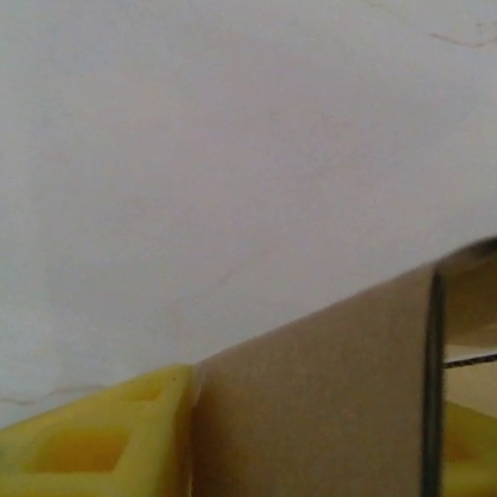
Measure how far the cardboard at (317,423) is from the gripper's fingertips.
1) 1.6 cm
2) 3.4 cm
3) 0.7 cm
4) 0.3 cm
2
